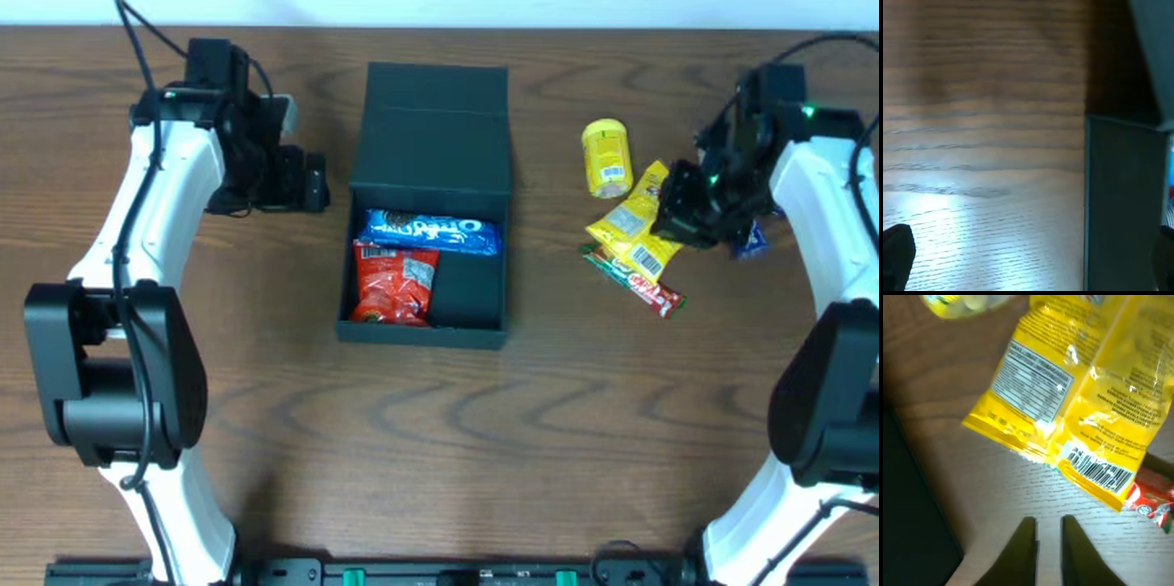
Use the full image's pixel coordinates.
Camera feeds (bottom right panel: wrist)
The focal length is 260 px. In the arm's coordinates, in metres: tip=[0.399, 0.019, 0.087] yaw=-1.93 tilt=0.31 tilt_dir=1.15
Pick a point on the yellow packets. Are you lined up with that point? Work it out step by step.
Yellow packets: pixel (1113, 391)
Where the gripper would land: (1078, 461)
Error right in the image ≈ 0.016 m
Error up in the image ≈ 0.040 m
Image right, in the arm's axes = (cos(yaw), sin(yaw)) = (cos(-1.93), sin(-1.93)) = (-0.352, -0.936)
Image up, in the arm's axes = (-sin(yaw), cos(yaw)) = (0.936, -0.352)
Move = error right · image right + error up · image up = 0.016 · (-0.352, -0.936) + 0.040 · (0.936, -0.352) = (0.032, -0.029) m
New position = tip + move = (0.399, 0.019) + (0.032, -0.029) = (0.431, -0.010) m
Distance to move = √(0.032² + (-0.029)²) = 0.043 m
Lined up (within 0.02 m)? 0.043 ≥ 0.02, so no
